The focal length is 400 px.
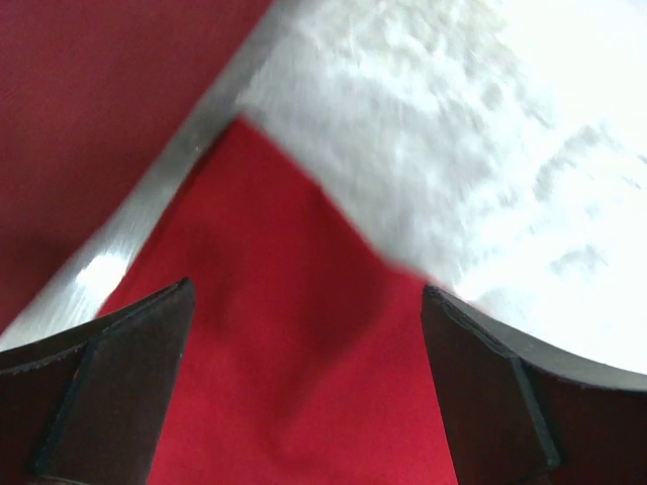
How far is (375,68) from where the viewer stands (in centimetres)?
16.1

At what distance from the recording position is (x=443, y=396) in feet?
0.401

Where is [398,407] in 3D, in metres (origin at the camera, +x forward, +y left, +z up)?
(0.209, -0.041, -0.086)

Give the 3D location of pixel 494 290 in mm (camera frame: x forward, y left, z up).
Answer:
(203, -89, -23)

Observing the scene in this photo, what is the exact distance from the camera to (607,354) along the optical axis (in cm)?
23.3

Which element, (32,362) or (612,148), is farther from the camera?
(612,148)

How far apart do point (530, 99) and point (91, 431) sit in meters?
0.204

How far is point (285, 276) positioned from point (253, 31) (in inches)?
3.90

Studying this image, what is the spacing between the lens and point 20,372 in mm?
66

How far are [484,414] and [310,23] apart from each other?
14.5 centimetres

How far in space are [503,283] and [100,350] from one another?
18.4cm

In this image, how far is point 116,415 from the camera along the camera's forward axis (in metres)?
0.095

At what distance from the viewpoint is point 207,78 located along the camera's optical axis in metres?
0.148

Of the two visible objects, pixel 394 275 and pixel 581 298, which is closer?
pixel 394 275

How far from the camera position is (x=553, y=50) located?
0.575 feet

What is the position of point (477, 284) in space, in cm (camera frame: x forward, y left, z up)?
(20.0, -7.9, -2.0)

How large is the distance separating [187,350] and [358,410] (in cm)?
9.3

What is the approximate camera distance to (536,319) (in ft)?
0.704

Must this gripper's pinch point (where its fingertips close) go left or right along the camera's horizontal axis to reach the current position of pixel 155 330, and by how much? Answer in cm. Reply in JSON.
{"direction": "left", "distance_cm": 4.3}

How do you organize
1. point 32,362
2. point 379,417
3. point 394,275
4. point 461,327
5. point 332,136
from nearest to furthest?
point 32,362, point 461,327, point 332,136, point 394,275, point 379,417

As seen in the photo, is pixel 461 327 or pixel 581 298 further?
pixel 581 298

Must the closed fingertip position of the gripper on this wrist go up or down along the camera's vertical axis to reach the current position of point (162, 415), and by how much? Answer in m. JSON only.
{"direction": "down", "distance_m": 0.035}

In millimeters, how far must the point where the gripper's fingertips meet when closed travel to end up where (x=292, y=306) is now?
34

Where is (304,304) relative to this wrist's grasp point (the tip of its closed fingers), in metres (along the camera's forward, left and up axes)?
(0.033, 0.002, -0.010)

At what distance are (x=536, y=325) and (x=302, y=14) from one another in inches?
7.63

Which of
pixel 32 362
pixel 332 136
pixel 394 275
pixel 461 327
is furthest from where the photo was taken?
pixel 394 275

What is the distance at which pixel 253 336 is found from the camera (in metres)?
0.180
